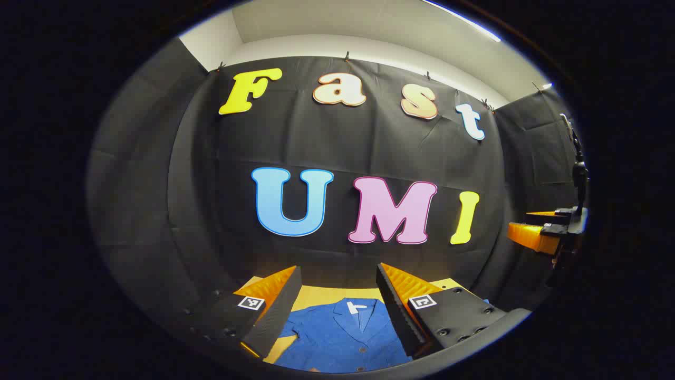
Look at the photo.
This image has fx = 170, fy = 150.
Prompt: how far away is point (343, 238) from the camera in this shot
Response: 68.8 centimetres

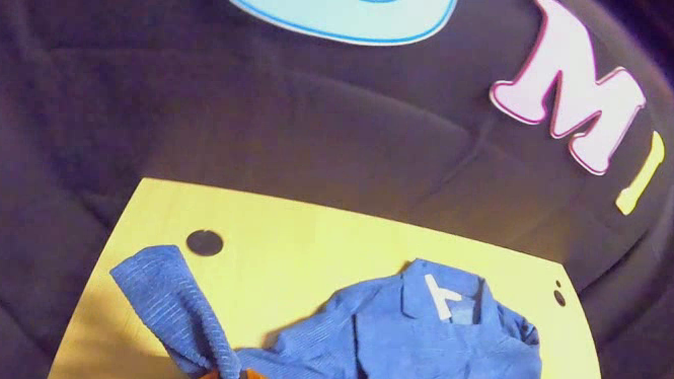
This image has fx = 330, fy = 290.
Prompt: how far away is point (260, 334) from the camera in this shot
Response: 34.2 centimetres

